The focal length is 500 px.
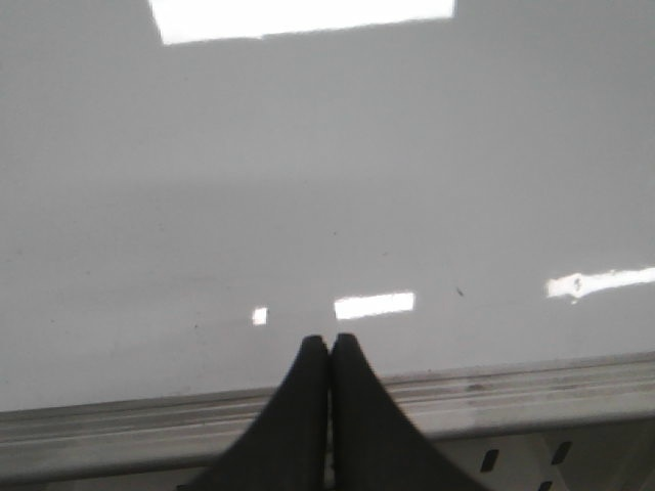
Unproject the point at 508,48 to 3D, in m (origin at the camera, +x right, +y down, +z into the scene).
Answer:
(0.061, -0.064, 0.173)

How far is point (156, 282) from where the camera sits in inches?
6.30

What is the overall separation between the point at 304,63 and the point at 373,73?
0.076 ft

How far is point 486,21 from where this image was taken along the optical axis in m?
0.173

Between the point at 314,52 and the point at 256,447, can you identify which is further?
the point at 314,52

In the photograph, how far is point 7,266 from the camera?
0.515 feet

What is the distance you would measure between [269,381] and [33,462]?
72 millimetres

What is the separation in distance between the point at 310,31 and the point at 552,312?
0.407ft

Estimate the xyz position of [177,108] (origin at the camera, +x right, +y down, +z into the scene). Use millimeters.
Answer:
(-50, -41, 165)

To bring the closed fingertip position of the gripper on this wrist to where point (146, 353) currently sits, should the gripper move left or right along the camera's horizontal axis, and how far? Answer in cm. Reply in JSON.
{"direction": "left", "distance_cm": 5.8}

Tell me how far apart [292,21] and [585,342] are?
145 mm

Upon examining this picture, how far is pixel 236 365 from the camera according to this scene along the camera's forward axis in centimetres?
15.9

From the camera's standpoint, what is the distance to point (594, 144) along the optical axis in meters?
0.172

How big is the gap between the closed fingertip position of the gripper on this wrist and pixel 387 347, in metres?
0.049

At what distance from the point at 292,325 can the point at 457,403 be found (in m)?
0.058

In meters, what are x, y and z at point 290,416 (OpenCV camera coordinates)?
(-0.006, 0.029, 0.079)

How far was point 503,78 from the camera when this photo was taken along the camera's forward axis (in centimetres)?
17.2

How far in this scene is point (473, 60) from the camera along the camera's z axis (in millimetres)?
172

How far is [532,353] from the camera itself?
0.543 feet

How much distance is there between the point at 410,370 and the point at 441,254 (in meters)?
0.039

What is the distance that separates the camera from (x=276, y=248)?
16.3cm

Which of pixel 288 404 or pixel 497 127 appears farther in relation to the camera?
pixel 497 127

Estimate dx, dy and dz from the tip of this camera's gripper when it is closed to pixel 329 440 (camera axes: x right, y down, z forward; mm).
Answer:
(-1, 2, -33)

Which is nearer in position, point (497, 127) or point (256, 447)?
point (256, 447)

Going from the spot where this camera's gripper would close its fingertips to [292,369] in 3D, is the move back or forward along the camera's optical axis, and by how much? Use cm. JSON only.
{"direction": "back", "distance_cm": 2.1}
